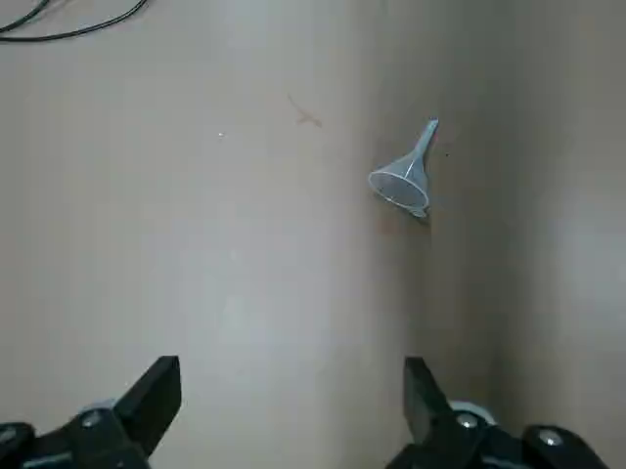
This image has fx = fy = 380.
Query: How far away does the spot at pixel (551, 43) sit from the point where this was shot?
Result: 53.0 centimetres
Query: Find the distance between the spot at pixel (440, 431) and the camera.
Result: 9.3 centimetres
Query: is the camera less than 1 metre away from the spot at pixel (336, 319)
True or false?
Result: true
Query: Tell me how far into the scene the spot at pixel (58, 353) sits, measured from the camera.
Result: 59.8 centimetres
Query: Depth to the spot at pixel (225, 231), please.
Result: 57.1 centimetres
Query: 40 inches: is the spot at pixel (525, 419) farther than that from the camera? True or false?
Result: false
